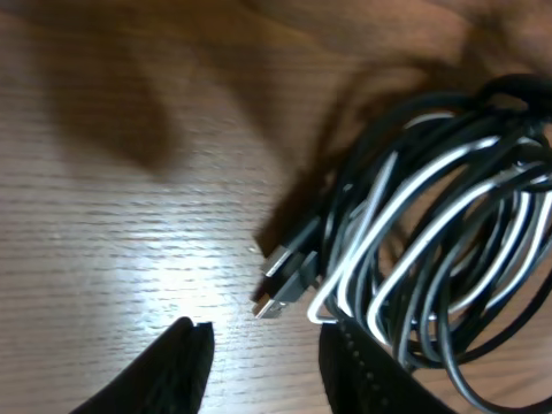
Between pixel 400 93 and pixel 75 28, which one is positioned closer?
pixel 75 28

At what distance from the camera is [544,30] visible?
0.144 meters

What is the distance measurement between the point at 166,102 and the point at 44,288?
0.076m

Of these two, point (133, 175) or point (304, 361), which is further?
point (304, 361)

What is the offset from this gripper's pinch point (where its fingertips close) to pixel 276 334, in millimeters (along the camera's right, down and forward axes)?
(4, 22, 69)

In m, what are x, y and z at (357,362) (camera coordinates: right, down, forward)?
(0.015, 0.029, 0.070)

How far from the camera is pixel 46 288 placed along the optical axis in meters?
0.125

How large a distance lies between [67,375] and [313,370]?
4.24 inches

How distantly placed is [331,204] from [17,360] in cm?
12.7

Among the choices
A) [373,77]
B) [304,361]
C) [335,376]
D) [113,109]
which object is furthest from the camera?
[304,361]

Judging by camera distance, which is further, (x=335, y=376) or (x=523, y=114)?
(x=523, y=114)

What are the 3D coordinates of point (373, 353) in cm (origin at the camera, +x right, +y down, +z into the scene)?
(1.9, 2.9, 7.3)

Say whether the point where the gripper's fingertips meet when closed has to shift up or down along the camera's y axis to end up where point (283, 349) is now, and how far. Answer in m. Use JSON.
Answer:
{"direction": "down", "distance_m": 0.031}

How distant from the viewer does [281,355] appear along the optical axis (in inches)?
6.72

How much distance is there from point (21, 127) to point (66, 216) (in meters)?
0.030

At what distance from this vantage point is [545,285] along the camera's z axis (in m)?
0.188

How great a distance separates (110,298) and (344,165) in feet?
0.318

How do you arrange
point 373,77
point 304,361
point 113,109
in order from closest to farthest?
point 113,109 → point 373,77 → point 304,361

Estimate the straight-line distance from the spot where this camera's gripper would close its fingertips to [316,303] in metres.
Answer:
0.048

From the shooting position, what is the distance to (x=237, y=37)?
4.42 inches

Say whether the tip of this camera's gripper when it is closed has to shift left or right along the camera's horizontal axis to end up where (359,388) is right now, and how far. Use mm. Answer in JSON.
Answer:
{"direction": "right", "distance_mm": 19}

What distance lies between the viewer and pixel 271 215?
5.51 inches

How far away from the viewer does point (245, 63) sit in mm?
116

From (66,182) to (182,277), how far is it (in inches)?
2.05

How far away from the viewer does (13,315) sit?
0.125 metres

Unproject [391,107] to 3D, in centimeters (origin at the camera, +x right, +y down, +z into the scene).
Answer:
(4.1, -3.6, 13.5)

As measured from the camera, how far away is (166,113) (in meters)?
0.114
